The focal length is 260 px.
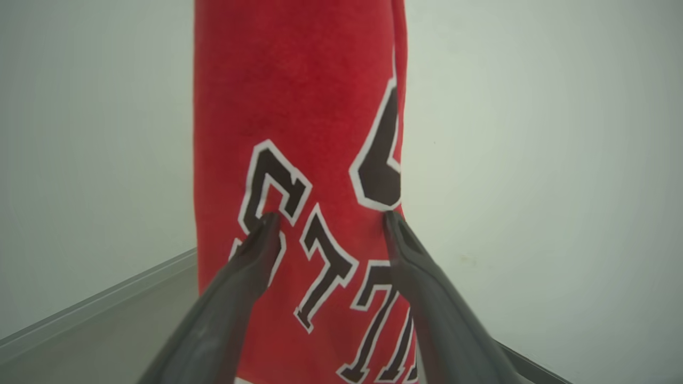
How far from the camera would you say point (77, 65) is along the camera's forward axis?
42.9 cm

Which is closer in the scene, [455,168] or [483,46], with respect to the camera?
[483,46]

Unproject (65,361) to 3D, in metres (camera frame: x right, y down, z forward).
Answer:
(-0.580, 0.314, 0.506)

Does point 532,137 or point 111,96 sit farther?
point 111,96

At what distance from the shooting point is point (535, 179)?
397mm

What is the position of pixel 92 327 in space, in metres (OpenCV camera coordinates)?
(-0.578, 0.268, 0.573)

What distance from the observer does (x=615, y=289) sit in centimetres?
36.9

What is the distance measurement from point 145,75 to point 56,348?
0.611 meters

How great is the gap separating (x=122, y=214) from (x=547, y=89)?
814 millimetres

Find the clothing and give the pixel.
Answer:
[299,96]

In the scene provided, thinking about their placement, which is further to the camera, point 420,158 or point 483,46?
point 420,158

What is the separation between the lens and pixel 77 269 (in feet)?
1.743

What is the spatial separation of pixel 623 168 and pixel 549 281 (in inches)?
8.11

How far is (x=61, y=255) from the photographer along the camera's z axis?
503 millimetres

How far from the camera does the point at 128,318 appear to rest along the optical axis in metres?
0.627

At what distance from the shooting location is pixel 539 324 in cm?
46.8

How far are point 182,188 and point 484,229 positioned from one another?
0.684 metres

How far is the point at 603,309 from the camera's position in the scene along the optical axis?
388mm
